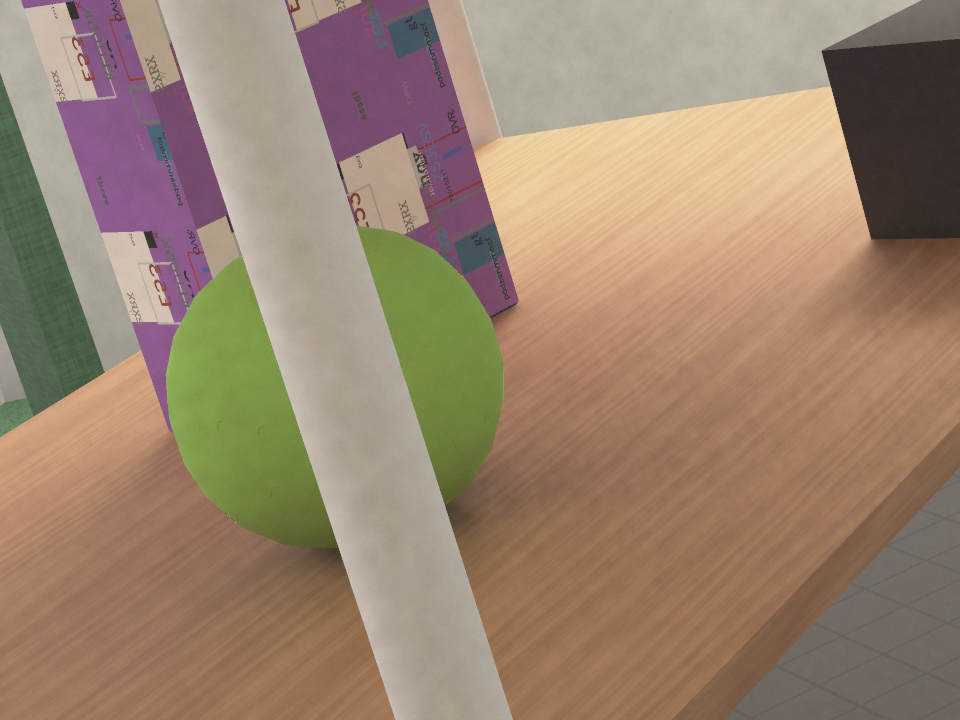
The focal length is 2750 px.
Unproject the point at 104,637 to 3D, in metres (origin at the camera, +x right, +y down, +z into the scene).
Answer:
(-0.073, 0.054, 0.536)

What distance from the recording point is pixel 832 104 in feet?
2.596

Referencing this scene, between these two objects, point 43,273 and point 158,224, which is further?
point 43,273

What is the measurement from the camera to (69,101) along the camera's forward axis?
63.6cm

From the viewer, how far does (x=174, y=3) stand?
344 mm

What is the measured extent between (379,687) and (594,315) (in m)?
0.200

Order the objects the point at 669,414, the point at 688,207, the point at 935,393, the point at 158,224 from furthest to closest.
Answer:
the point at 688,207 → the point at 158,224 → the point at 669,414 → the point at 935,393

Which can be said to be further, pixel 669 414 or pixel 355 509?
pixel 669 414

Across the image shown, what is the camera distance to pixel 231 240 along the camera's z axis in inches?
24.61

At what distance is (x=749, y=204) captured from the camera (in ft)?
2.328

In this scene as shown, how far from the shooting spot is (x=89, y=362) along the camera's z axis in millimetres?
3417

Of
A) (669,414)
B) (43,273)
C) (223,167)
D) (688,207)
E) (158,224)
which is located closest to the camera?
(223,167)

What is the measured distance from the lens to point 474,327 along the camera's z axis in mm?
528

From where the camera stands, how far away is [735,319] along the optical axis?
24.21 inches

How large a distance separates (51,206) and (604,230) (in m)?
3.783

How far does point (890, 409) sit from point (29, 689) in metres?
0.173

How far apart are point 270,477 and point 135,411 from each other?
18.4 centimetres

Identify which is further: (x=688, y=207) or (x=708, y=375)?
(x=688, y=207)

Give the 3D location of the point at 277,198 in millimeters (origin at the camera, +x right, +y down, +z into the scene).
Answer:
(-26, -21, 349)

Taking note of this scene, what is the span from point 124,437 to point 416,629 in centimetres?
31.7

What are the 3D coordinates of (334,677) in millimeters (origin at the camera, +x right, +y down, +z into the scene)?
(-25, 55, 480)

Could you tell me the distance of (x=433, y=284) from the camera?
52.4cm

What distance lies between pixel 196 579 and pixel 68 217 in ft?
12.911
